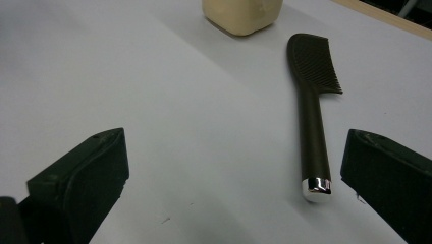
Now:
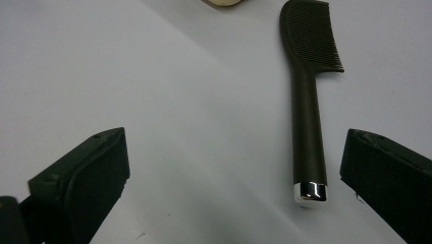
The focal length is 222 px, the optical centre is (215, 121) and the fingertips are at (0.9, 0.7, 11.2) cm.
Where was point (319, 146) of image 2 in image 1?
[323, 149]
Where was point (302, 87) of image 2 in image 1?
[307, 103]
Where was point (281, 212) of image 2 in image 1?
[290, 207]
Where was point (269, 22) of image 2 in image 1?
[278, 51]
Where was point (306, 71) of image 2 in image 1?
[310, 90]
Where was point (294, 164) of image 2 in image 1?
[302, 164]
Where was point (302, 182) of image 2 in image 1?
[309, 178]
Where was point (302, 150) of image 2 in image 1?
[308, 152]
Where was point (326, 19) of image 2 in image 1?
[326, 51]
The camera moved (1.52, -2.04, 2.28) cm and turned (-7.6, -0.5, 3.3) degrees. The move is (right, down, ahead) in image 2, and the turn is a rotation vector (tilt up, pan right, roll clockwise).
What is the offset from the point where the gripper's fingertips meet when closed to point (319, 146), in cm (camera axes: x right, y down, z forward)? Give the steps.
Same point in image 1: (323, 149)
Lens distortion: small
Without the rotation = (323, 149) rotated by (7.6, 0.5, -3.3) degrees = (325, 113)
Shift in y = 113 - 146 = -33 px
Pixels from centre = 113 - 121 = -8 px
Depth = (focal length * move down - pixels from centre * move ahead) / shift = (222 * (-2.04) - (-8) * 2.28) / (-33) = (-452.88 - (-18.24)) / (-33) = -434.64 / (-33) = 13.2 cm
Right of the camera = (x - centre x) * depth / focal length = (319 - 215) * 13.2 / 222 = 6.2 cm
Down from the camera = (y - centre y) * depth / focal length = (146 - 121) * 13.2 / 222 = 1.5 cm
Offset = (right, down, depth) - fingertips = (6.2, 1.5, 13.2) - (0.9, 0.7, 11.2) = (5.3, 0.8, 2.0) cm
Between the fingers? no
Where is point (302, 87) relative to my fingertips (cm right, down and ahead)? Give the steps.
Same point in image 1: (307, 103)
Lens distortion: small
Without the rotation = (307, 103) rotated by (7.6, 0.5, -3.3) degrees = (309, 67)
Shift in y = 67 - 87 = -20 px
Pixels from centre = 67 - 121 = -54 px
Depth = (focal length * move down - pixels from centre * move ahead) / shift = (222 * (-2.04) - (-54) * 2.28) / (-20) = (-452.88 - (-123.12)) / (-20) = -329.76 / (-20) = 16.5 cm
Right of the camera = (x - centre x) * depth / focal length = (302 - 215) * 16.5 / 222 = 6.5 cm
Down from the camera = (y - centre y) * depth / focal length = (87 - 121) * 16.5 / 222 = -2.5 cm
Offset = (right, down, depth) - fingertips = (6.5, -2.5, 16.5) - (0.9, 0.7, 11.2) = (5.6, -3.2, 5.3) cm
Between the fingers? no
